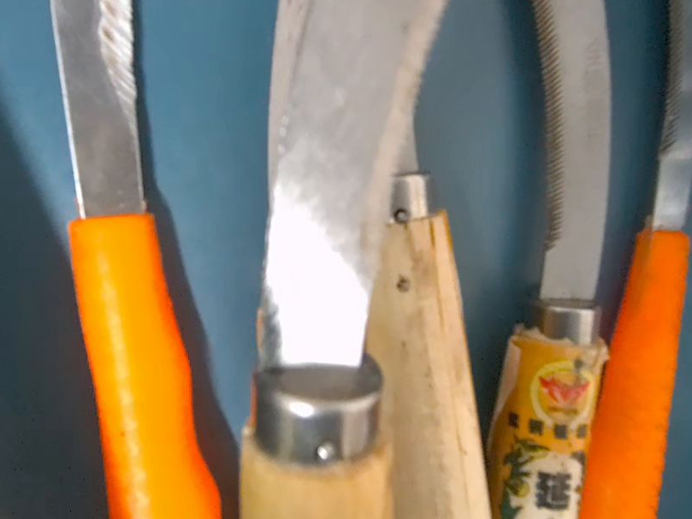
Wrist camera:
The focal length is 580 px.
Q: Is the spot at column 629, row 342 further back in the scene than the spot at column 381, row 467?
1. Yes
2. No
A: 1
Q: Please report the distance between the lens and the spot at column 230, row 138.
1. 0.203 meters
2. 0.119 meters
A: 2
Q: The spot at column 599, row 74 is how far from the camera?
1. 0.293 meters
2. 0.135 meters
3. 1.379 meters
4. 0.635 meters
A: 2
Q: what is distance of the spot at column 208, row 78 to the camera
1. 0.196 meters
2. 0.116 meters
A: 2
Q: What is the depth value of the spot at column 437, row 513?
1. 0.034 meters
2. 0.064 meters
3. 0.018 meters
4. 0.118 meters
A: 4
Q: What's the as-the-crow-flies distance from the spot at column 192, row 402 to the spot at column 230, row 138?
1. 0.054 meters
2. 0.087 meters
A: 1
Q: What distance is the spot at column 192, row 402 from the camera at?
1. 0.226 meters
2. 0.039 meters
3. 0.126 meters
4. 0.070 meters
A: 3
